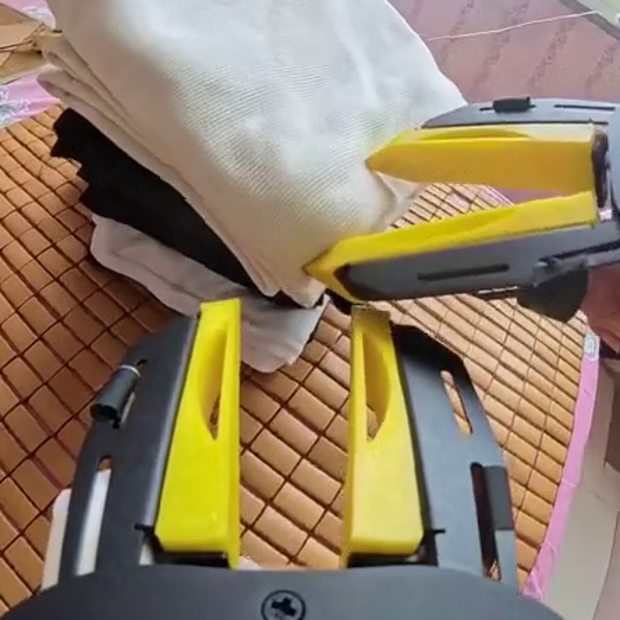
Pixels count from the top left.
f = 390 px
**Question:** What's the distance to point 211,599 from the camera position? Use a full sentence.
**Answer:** Point 211,599 sits 4.7cm from the camera.

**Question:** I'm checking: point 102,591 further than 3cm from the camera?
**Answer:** yes

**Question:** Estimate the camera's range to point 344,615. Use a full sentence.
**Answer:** In camera coordinates, point 344,615 has a depth of 4.6cm.

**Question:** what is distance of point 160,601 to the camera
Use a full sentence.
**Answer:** The estimated depth of point 160,601 from the camera is 4.6cm.

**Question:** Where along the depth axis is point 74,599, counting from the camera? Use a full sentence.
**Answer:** Point 74,599 has a depth from the camera of 4.3cm.

